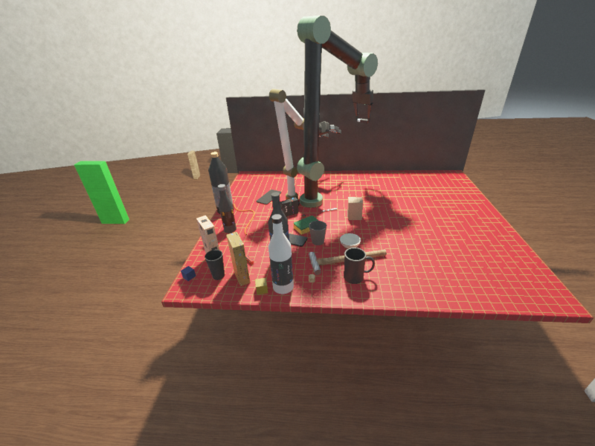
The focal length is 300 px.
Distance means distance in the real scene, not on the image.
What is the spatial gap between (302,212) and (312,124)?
1.408 feet

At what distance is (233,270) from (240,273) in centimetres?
9.9

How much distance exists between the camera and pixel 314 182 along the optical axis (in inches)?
60.42

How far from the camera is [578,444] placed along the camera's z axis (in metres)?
1.26

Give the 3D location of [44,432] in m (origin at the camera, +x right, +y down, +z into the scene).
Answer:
(-1.152, 0.955, 1.392)

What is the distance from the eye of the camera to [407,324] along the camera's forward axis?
179.4 centimetres

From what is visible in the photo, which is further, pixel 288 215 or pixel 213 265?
pixel 288 215

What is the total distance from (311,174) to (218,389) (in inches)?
45.76

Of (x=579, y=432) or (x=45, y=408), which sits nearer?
(x=579, y=432)

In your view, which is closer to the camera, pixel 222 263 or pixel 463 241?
pixel 222 263

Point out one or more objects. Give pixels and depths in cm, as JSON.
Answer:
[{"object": "bottle", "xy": [226, 211], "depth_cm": 135.7}, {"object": "cup", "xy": [317, 235], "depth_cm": 127.5}, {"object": "box", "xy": [207, 234], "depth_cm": 112.3}]

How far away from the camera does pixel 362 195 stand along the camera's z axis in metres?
1.67

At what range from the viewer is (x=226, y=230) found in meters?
1.42

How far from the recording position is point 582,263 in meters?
2.16

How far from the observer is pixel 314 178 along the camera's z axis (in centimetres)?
149.7

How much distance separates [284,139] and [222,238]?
1.804 feet

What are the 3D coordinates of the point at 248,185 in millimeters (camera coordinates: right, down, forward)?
(-298, -226, 1838)

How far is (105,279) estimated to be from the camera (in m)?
2.24
